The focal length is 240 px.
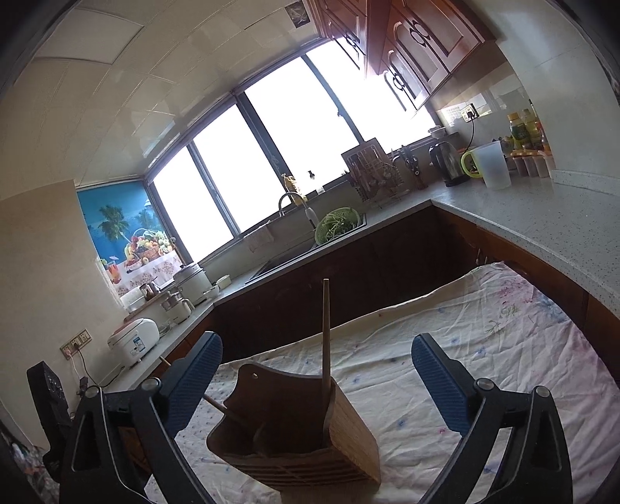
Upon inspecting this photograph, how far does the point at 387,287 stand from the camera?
1207 mm

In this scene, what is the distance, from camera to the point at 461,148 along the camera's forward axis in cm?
133.5

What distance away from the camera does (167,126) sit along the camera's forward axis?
153.5cm

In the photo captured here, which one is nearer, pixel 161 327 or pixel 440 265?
pixel 440 265

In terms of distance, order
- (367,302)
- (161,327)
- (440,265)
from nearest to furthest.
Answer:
(440,265) < (367,302) < (161,327)

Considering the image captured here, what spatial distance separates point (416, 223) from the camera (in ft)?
3.46

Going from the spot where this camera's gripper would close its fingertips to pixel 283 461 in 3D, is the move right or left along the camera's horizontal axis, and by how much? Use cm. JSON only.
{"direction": "left", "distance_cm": 3.0}

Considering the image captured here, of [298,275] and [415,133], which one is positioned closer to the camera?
[298,275]

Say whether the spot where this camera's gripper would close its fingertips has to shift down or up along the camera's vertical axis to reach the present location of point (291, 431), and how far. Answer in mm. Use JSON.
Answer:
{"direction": "down", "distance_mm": 125}

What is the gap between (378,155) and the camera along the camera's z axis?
1.34 m

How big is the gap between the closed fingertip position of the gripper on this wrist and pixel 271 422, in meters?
0.14

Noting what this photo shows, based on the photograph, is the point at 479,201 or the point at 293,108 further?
the point at 293,108

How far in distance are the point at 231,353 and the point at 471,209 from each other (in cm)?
149.4

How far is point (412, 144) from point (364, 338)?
1593 millimetres

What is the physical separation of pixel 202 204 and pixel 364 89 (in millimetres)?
1766

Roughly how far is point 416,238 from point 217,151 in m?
1.82

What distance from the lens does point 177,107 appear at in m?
1.38

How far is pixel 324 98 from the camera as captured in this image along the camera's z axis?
155.2 cm

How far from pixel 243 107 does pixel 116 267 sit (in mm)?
1707

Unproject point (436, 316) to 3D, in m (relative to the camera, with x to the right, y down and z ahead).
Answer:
(0.221, 0.092, 0.388)

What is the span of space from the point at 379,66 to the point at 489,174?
1131 mm

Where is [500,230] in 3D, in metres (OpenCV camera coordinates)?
(0.434, -0.083, 0.431)

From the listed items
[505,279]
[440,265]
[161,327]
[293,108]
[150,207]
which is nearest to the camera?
[505,279]

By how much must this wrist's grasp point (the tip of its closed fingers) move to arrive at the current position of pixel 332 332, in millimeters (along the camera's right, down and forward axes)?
(36, 104, 365)

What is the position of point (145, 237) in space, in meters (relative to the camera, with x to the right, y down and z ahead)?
(-1.603, -0.275, 1.831)

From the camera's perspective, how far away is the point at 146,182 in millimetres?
1999

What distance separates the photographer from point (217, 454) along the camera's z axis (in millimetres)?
180
